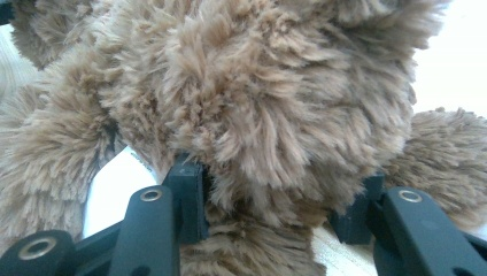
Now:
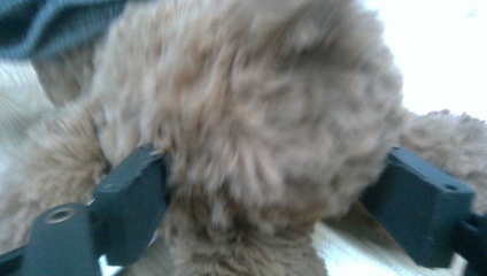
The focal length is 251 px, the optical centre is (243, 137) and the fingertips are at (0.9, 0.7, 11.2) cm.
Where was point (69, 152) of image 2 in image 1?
[39, 135]
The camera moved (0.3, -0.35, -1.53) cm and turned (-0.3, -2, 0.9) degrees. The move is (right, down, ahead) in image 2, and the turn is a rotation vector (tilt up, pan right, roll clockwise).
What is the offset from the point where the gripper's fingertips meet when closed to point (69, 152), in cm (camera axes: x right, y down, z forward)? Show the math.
In image 1: (39, 135)
Lens distortion: small
Corrected for the turn = (39, 135) rotated by (0.3, 2, -0.9) degrees = (53, 137)
Shift in x = 53 - 69 = -16 px
Pixels from centre = 53 - 243 = -190 px
Depth = (focal length · move right - pixels from centre · move ahead) / shift = (251 · 0.3 - (-190) · (-1.53)) / (-16) = (75.3 - 290.7) / (-16) = -215.4 / (-16) = 13.5 cm
Right of the camera = (x - centre x) · depth / focal length = (69 - 243) · 13.5 / 251 = -9.4 cm
Down from the camera = (y - centre y) · depth / focal length = (152 - 137) · 13.5 / 251 = 0.8 cm
Offset = (right, down, depth) - fingertips = (-9.4, 0.8, 13.5) - (0.9, 0.7, 11.2) = (-10.3, 0.1, 2.3) cm
Is that point where the fingertips would close? no
